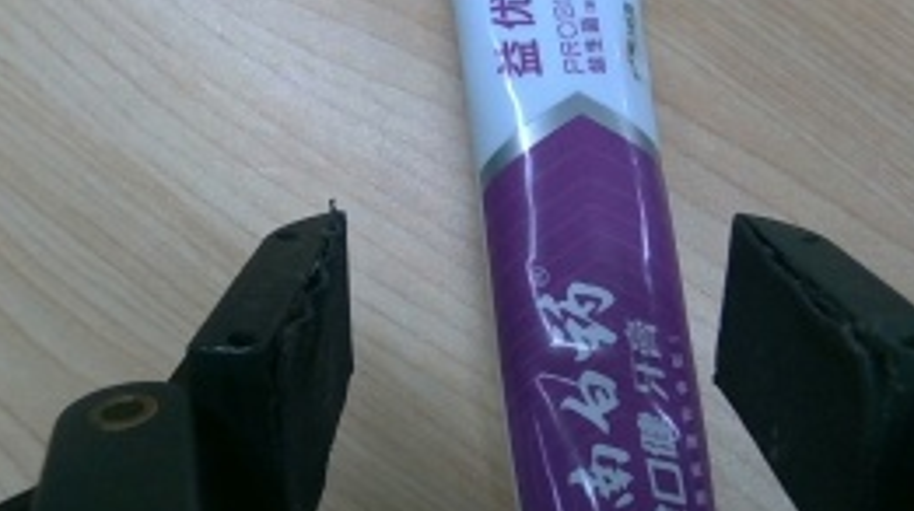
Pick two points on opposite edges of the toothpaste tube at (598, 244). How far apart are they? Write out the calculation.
Actual size ~ 3.1 cm
Edge pixels: (492, 258), (669, 236)
Size in pixels = sqrt((669 - 492)**2 + (258 - 236)**2) = 178 px
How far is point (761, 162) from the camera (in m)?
0.154
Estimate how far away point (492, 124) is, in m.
0.139
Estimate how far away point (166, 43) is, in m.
0.157
